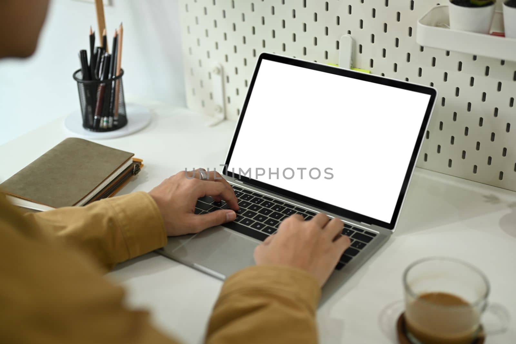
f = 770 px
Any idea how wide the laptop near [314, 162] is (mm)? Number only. 324
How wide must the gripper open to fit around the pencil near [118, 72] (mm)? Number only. 6
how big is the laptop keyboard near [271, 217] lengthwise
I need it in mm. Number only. 265
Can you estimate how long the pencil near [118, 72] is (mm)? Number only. 193
